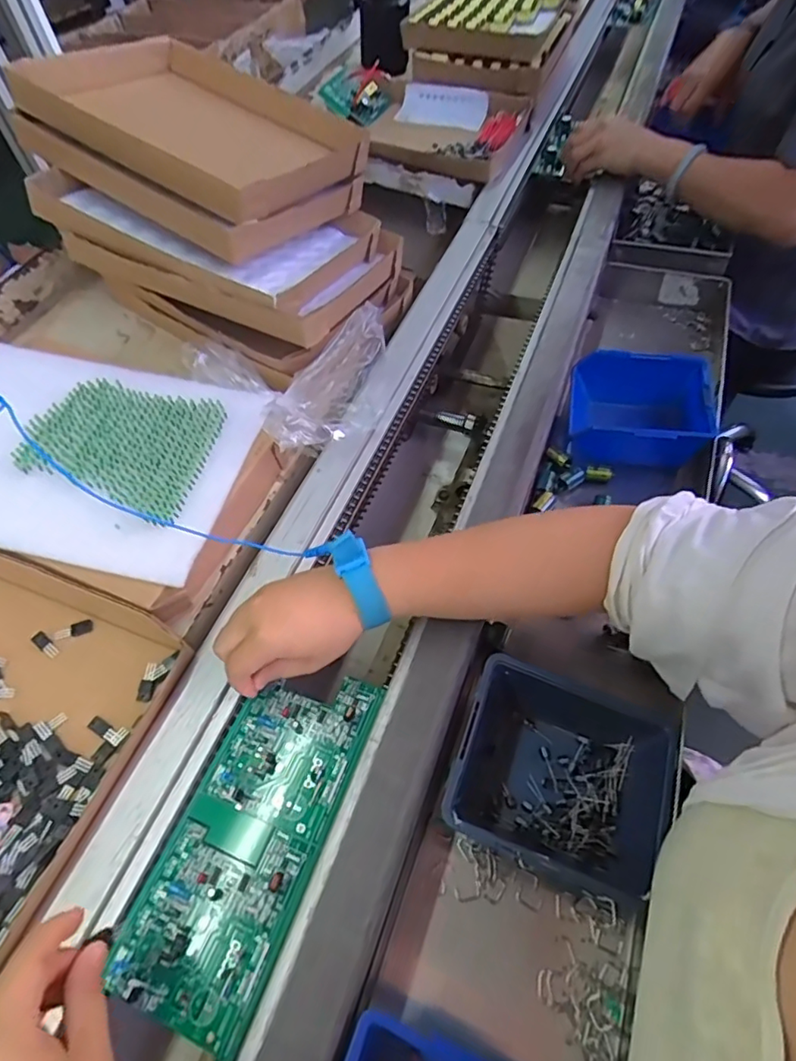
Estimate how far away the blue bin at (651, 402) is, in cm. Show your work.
Opposite edges: (568, 409), (716, 410)
Physical size ≈ 15.2 cm
Size in pixels = √((716 - 568)² + (410 - 409)²) = 148 px
Focal length ≈ 570 px
Distance = focal length · physical size / size in pixels = 570 · 15.2 / 148 = 58.5 cm
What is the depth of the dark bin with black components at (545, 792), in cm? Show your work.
Opposite edges: (462, 741), (668, 824)
Physical size ≈ 15.3 cm
Size in pixels = √((668 - 462)² + (824 - 741)²) = 222 px
Distance = focal length · physical size / size in pixels = 570 · 15.3 / 222 = 39.3 cm
